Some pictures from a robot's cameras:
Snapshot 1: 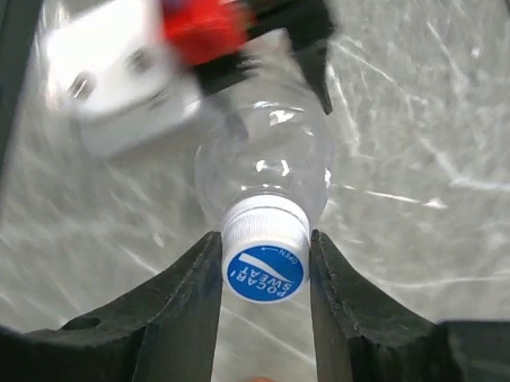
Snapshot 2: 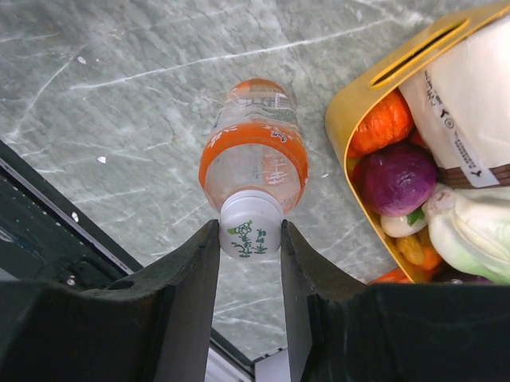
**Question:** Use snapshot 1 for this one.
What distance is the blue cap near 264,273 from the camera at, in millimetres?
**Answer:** Close to 138 mm.

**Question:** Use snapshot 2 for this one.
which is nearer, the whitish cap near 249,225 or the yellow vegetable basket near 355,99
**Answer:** The whitish cap is closer.

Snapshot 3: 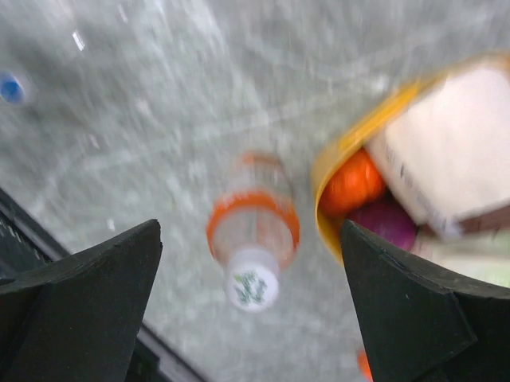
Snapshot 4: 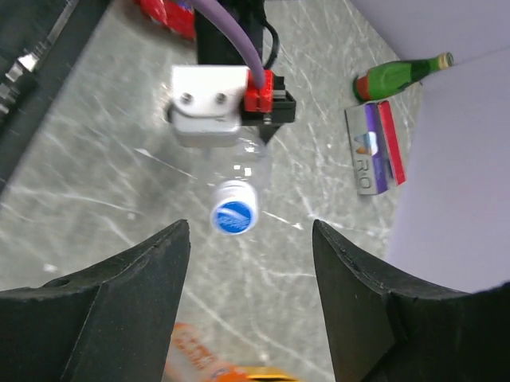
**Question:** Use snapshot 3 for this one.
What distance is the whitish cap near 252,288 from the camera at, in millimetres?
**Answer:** It's roughly 165 mm from the lens.

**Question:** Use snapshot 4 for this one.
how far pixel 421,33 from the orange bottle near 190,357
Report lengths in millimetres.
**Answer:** About 826 mm.

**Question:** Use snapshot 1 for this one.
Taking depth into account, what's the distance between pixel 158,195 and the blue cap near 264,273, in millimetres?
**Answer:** roughly 289 mm

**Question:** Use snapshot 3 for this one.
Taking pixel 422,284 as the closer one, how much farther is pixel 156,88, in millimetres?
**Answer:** 271 mm more distance.

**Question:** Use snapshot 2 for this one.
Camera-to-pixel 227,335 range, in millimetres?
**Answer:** Its depth is about 521 mm.

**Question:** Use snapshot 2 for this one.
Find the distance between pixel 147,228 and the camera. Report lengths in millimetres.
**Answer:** Looks like 406 mm.

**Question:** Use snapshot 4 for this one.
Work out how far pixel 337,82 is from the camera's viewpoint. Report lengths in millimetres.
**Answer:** Estimated at 648 mm.

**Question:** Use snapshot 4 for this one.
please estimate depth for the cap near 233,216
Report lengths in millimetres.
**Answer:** 203 mm, roughly.

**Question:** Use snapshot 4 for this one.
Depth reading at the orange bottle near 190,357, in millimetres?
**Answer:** Estimated at 352 mm.

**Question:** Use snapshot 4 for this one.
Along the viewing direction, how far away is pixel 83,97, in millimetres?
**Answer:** Depth: 383 mm.

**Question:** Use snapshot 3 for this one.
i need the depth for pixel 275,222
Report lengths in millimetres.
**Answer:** About 203 mm from the camera.

